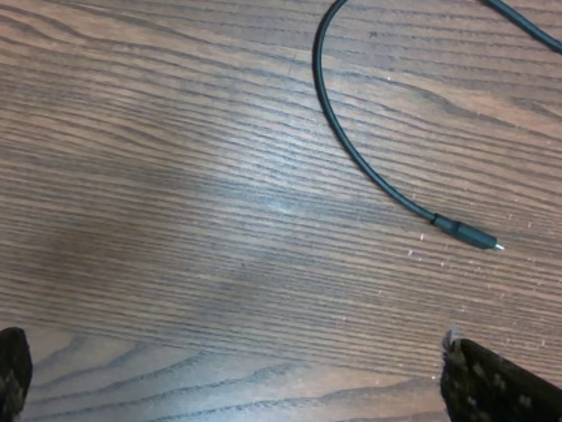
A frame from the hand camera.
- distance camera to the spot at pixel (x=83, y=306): 8.2 inches.
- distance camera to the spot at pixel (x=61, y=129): 7.9 inches.
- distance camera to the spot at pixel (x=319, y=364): 9.2 inches.
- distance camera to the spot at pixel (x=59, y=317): 8.1 inches.
